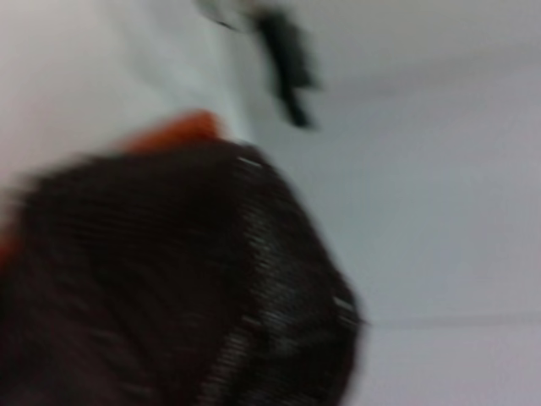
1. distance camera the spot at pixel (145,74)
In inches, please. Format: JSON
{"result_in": 21.8}
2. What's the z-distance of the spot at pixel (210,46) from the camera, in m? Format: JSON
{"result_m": 0.728}
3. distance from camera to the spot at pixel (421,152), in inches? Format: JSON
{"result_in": 30.6}
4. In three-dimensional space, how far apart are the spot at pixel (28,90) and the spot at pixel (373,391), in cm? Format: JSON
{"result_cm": 77.0}
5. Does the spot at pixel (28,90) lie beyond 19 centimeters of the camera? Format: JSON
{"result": true}
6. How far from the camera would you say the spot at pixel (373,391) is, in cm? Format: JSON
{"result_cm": 92.5}
